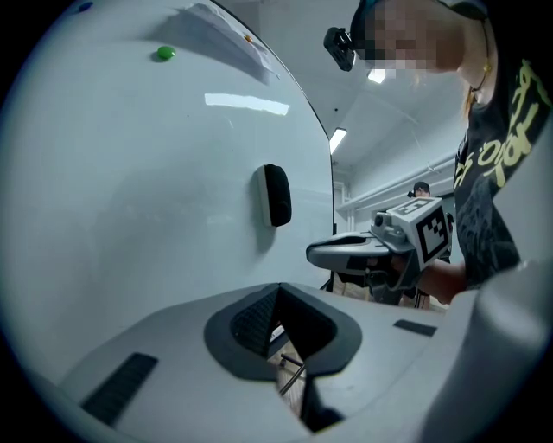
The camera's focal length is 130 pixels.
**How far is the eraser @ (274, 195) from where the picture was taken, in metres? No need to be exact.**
It's 0.2m away.

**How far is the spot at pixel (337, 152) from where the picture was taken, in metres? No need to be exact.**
It's 2.9m away.

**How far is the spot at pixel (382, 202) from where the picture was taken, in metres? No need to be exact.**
It's 2.6m away.

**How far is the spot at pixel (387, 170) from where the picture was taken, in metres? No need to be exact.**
It's 2.2m away.

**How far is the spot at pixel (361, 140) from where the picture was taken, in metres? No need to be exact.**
It's 2.3m away.

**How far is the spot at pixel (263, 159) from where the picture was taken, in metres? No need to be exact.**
It's 0.2m away.

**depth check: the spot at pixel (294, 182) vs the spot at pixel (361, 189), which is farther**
The spot at pixel (361, 189).

